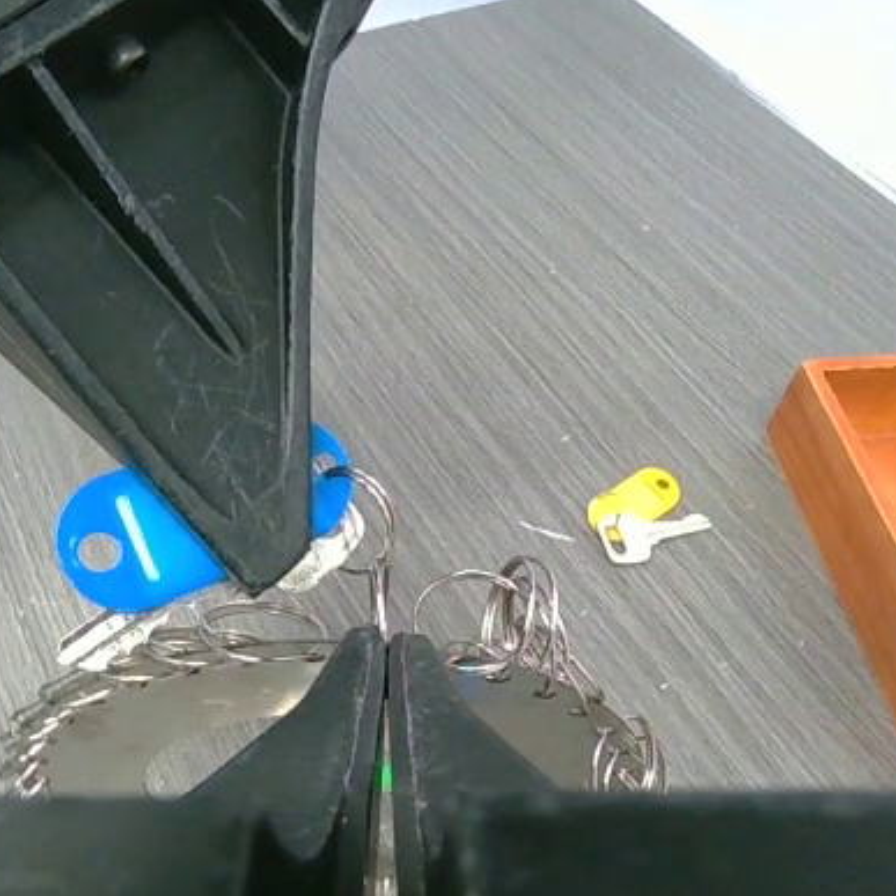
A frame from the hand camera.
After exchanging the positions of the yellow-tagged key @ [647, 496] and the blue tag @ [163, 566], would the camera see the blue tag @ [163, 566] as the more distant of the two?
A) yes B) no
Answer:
A)
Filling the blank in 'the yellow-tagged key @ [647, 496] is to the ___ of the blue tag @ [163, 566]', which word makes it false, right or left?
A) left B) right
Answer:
A)
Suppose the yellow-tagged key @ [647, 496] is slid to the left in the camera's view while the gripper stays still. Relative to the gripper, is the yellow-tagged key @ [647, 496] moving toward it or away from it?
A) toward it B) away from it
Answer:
A)
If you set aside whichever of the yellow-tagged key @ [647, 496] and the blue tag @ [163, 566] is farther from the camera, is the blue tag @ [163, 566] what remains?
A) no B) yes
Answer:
B)
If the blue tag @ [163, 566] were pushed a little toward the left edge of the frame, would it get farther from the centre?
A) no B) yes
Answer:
B)
